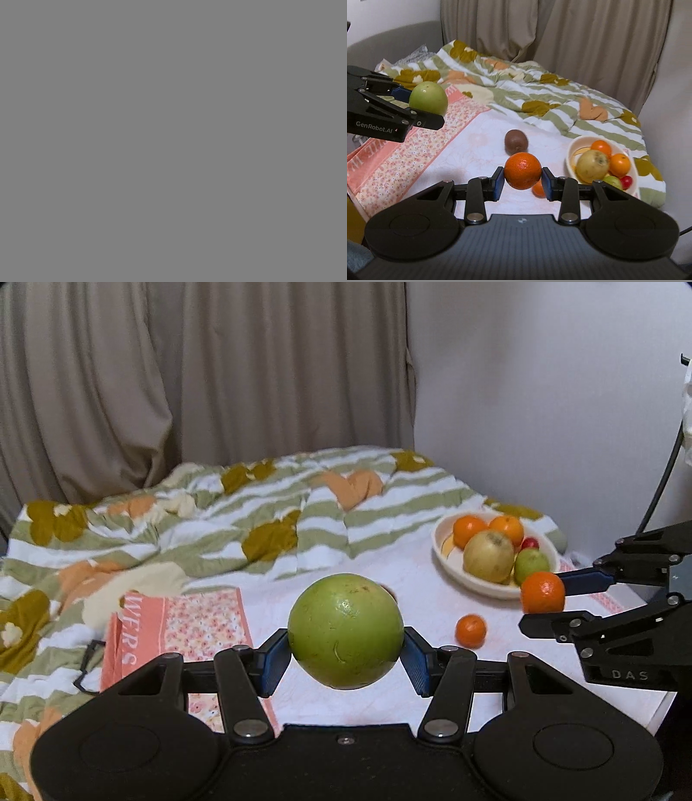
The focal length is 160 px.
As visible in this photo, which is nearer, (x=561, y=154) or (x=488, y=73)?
(x=561, y=154)

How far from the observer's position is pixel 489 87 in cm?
96.9

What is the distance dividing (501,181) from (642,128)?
1.37 m

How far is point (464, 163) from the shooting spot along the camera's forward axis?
31.6 centimetres

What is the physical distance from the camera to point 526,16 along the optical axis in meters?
1.06

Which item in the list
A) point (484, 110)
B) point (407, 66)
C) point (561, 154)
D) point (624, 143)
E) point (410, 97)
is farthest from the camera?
point (407, 66)

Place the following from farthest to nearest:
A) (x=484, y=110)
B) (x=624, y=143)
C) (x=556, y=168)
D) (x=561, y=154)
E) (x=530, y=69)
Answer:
(x=530, y=69) → (x=624, y=143) → (x=484, y=110) → (x=561, y=154) → (x=556, y=168)

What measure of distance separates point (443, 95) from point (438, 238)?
16.9 centimetres

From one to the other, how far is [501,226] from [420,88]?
17.3 centimetres

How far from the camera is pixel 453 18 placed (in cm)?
123.8

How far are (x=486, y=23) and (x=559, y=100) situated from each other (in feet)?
3.26

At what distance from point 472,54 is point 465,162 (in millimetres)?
990

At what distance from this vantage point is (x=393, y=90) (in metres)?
0.15

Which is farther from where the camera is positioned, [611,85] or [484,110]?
[611,85]

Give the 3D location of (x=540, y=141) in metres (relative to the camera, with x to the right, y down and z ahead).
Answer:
(0.047, 0.022, 0.400)

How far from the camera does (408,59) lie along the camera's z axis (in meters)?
0.99

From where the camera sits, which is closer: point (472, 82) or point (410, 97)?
point (410, 97)

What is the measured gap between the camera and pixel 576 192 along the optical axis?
79 mm

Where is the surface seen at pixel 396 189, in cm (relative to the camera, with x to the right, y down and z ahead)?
(-24.5, 11.3, 23.0)

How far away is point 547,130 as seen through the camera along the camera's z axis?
26.55 inches

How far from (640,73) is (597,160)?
4.316 ft

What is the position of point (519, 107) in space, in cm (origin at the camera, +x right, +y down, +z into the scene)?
(-1.1, -13.0, 81.9)

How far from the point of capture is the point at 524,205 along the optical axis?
0.27 meters
